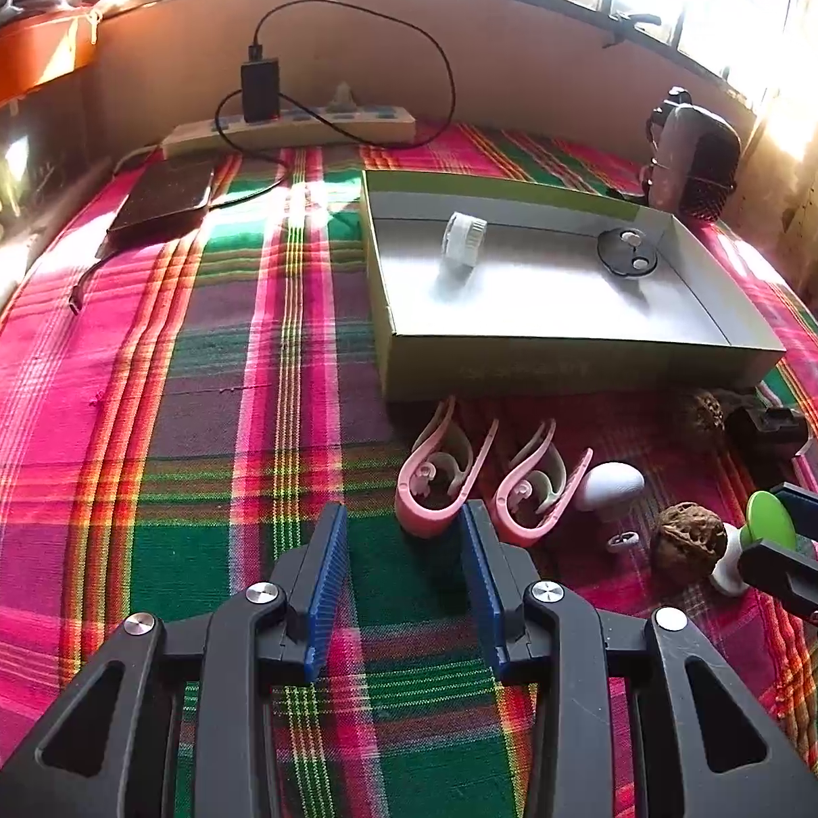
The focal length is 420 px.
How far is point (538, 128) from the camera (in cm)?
46.1
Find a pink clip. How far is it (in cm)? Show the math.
Position in the image: (441, 452)
Opposite edges: (411, 454), (472, 487)
Span in the image = sqrt((472 - 411)^2 + (487 - 454)^2) = 69 px
Physical span ≈ 2.2 cm
Distance from the camera = focal length * physical span / span in the image = 420 * 2.2 / 69 = 13.4 cm
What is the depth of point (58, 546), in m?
0.107
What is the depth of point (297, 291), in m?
0.196
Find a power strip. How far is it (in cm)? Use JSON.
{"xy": [294, 128], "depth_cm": 32.2}
